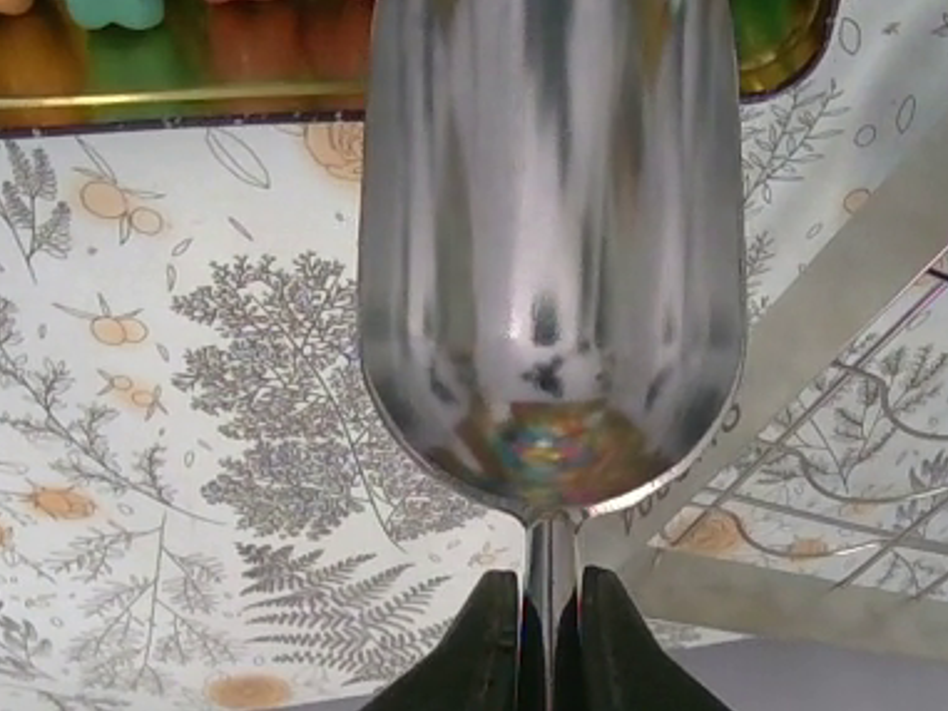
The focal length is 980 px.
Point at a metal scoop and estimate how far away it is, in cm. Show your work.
Location: (553, 234)
Edge pixels: (362, 361), (740, 361)
Apparent size = 740 - 362 = 378 px
True size: about 4.5 cm
Distance = focal length * true size / apparent size = 980 * 4.5 / 378 = 11.7 cm
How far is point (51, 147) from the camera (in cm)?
23.0
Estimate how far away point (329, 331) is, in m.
0.291
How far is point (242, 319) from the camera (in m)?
0.283
